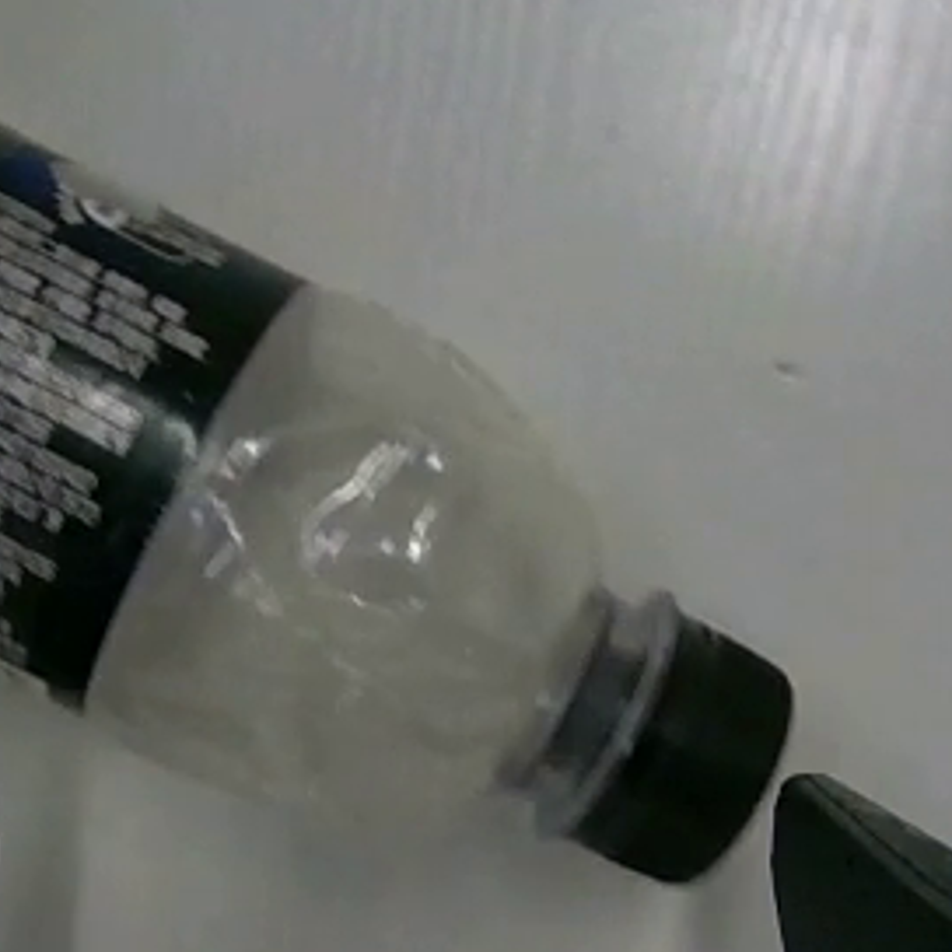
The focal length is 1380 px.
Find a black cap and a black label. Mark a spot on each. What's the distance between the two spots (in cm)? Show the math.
Black cap: at (687, 789), depth ≈ 15.1 cm
Black label: at (12, 344), depth ≈ 13.0 cm
Gap in the image plane ≈ 8.1 cm
Depth gap = 15.1 − 13.0 = 2.1 cm
Straight-line distance = √(gap in the image plane² + depth gap²) = √(8.1² + 2.1²) = 8.4 cm
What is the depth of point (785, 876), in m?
0.14
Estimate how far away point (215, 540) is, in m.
0.13
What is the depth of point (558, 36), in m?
0.17
